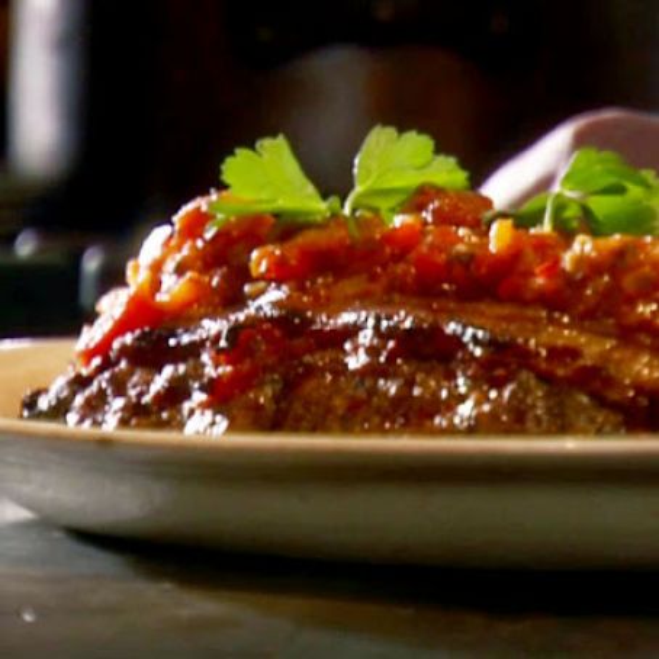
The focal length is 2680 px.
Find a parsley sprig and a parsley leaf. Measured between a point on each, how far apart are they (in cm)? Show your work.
Parsley sprig: at (299, 193), depth ≈ 58.5 cm
Parsley leaf: at (269, 185), depth ≈ 58.5 cm
Gap in the image plane ≈ 0.7 cm
Depth gap = 58.5 - 58.5 = 0.0 cm
Total distance = √(gap in the image plane² + depth gap²) = √(0.7² + 0.0²) = 0.7 cm
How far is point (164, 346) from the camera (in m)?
0.572
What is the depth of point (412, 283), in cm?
56.2
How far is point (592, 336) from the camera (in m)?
0.548
